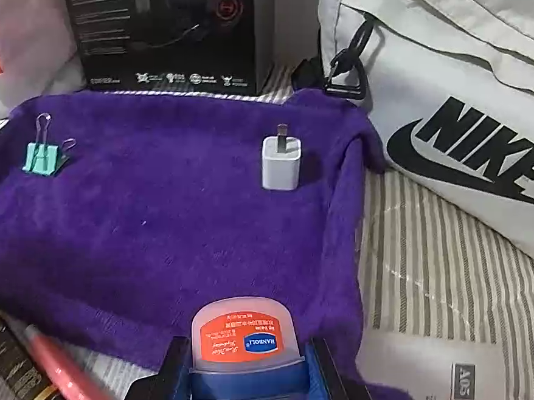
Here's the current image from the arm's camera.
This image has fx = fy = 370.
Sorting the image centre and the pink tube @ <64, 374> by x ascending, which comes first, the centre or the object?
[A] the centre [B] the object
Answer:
[B]
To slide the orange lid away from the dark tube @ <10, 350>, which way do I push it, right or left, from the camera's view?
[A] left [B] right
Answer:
[B]
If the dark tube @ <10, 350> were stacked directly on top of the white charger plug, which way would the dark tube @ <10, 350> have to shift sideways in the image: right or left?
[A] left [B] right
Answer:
[B]
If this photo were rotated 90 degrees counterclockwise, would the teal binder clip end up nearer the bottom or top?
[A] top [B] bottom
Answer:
[B]
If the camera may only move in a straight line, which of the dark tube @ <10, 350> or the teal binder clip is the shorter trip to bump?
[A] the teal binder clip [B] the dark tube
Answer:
[B]
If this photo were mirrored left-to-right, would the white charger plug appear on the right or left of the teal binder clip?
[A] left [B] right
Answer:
[A]
